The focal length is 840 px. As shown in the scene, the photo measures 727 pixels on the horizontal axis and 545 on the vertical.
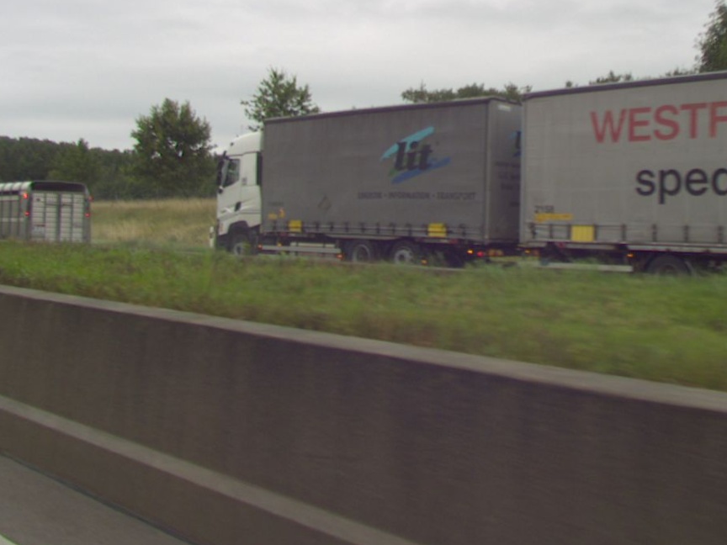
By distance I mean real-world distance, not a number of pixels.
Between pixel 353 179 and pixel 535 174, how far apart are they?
5324 millimetres

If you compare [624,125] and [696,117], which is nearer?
[696,117]

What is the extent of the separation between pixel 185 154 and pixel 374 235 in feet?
186

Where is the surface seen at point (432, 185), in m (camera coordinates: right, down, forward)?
(1.57, -1.93, 18.87)

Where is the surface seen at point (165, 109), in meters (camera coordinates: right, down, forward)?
(-17.63, -14.26, 75.24)

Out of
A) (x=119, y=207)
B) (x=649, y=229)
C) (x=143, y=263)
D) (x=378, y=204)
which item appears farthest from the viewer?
(x=119, y=207)

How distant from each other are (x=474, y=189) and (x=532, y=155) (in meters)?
1.58

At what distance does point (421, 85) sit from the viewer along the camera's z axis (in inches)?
2090

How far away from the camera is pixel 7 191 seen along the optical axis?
2648 centimetres

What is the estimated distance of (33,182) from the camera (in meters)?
25.7

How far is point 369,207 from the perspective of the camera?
20.2m

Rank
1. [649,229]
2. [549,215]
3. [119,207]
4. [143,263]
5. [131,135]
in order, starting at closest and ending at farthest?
[143,263], [649,229], [549,215], [119,207], [131,135]

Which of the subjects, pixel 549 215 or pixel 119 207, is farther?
pixel 119 207

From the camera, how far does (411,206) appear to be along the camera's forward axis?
1931 centimetres

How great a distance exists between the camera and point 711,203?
47.2 ft

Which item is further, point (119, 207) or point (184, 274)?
point (119, 207)

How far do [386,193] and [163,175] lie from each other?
5684cm

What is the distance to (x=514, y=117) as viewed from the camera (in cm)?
1726

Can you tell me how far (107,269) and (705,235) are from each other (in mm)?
10598

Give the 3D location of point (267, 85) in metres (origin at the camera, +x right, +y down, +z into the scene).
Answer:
(-6.98, -13.27, 60.40)

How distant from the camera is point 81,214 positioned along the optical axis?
79.5 ft

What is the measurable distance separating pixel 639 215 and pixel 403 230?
19.4ft

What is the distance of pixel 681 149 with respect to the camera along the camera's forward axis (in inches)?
579
